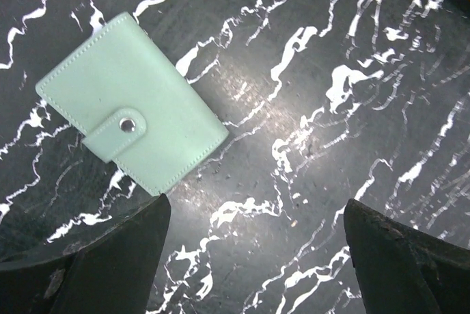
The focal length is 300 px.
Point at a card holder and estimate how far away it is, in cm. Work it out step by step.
Location: (116, 88)
Edges: (78, 48), (185, 173)
Span in the image = sqrt((185 - 78)^2 + (173 - 48)^2) = 165 px
Real span ≈ 10.3 cm
Distance = focal length * real span / span in the image = 300 * 10.3 / 165 = 18.7 cm
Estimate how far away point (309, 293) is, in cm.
31.0
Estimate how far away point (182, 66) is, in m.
0.215
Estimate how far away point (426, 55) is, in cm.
26.7
